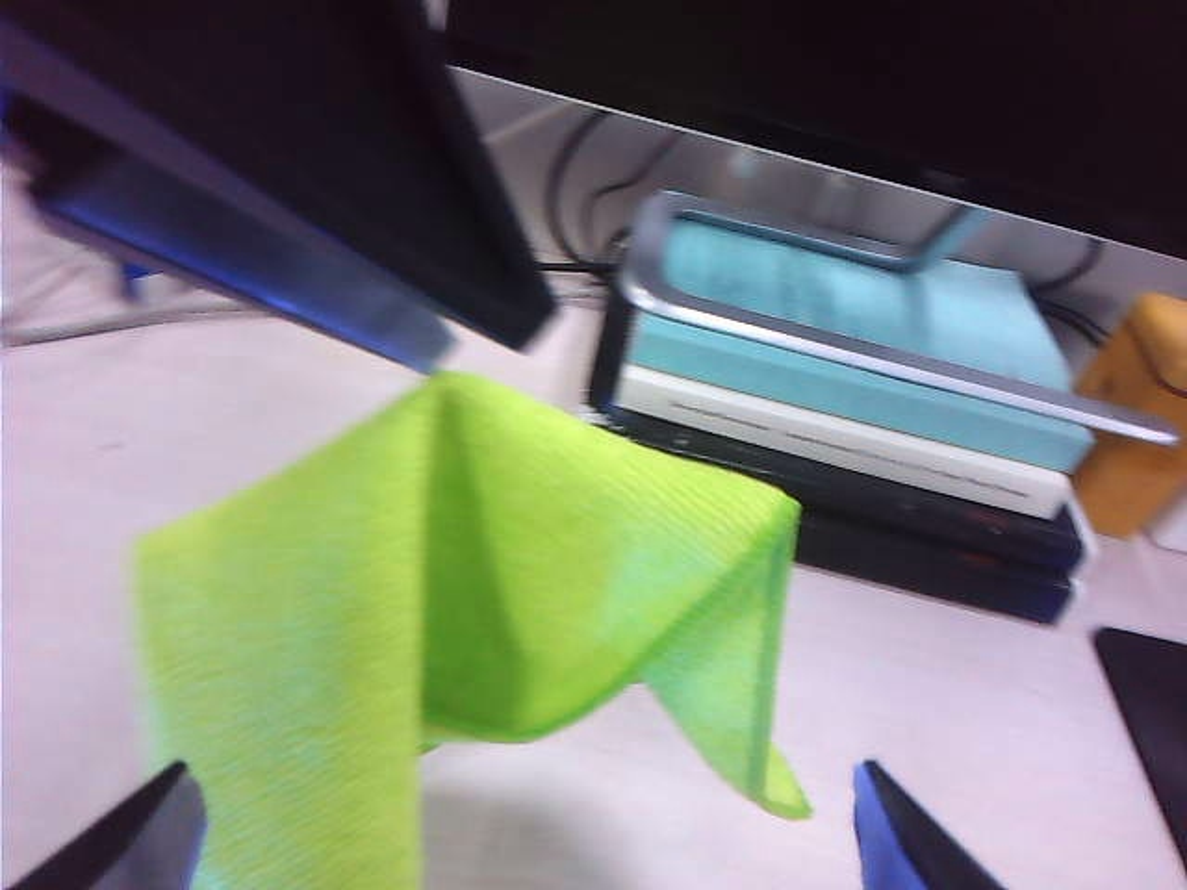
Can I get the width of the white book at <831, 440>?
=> around 27 millimetres
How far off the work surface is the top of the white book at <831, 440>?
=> around 70 millimetres
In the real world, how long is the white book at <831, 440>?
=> around 253 millimetres
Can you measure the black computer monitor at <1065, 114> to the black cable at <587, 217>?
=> around 318 millimetres
